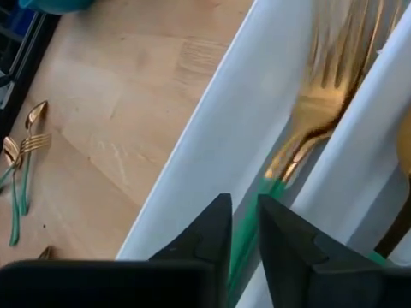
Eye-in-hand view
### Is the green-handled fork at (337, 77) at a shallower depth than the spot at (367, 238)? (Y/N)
N

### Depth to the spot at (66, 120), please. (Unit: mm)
It's about 366 millimeters away.

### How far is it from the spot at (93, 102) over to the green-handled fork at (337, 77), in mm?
Around 277 millimeters, point to point.

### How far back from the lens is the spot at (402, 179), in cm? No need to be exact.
11 centimeters or so.

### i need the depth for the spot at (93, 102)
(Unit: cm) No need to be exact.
Roughly 33 centimeters.

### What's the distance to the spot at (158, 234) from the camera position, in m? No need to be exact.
That's 0.14 meters.

